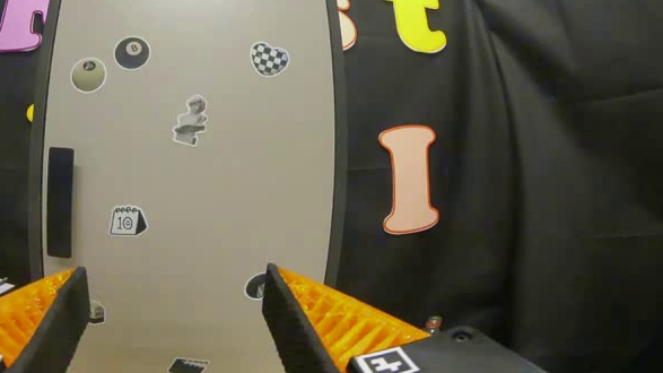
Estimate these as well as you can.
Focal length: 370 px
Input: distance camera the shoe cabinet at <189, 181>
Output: 38.8 cm, roughly.
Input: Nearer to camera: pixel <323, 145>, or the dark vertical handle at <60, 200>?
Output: Looks like the dark vertical handle at <60, 200>.
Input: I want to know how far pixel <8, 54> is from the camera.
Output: Depth: 63.1 cm.
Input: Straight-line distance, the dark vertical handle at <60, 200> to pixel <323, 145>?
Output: It's about 31.0 cm.
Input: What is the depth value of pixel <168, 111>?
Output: About 37.5 cm.
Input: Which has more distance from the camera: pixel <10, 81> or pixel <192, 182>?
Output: It would be pixel <10, 81>.
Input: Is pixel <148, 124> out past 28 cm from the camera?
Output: Yes
